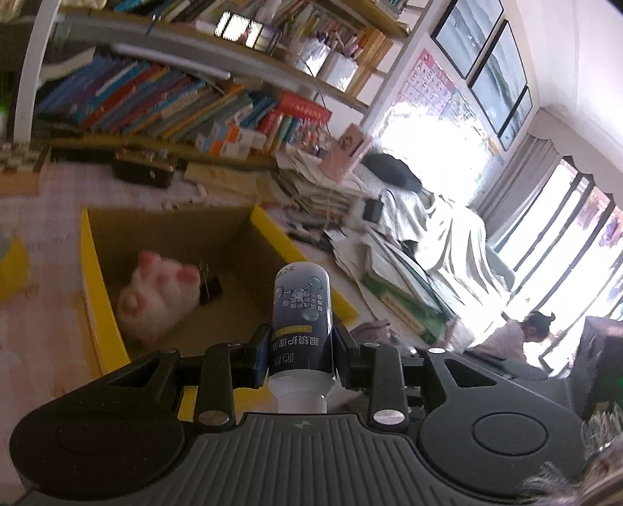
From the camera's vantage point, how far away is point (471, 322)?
1673mm

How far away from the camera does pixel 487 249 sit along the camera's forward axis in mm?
2921

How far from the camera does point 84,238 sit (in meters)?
0.234

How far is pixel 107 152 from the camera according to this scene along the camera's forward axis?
1.711 feet

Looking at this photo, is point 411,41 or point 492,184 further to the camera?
point 492,184

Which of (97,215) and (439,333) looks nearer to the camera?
(97,215)

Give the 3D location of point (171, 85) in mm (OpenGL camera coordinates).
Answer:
(-329, 402, -571)

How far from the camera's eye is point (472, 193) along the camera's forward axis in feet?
9.120

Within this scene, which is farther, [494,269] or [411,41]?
[494,269]

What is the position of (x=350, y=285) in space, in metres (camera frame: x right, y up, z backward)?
(0.077, -0.065, -0.589)

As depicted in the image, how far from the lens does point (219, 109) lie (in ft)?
2.269

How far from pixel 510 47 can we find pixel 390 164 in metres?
1.543

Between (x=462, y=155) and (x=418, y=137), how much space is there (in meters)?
0.756

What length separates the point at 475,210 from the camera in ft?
10.503

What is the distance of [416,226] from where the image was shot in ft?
5.287

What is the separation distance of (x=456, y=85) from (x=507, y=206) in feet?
7.590

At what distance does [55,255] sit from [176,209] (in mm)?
197
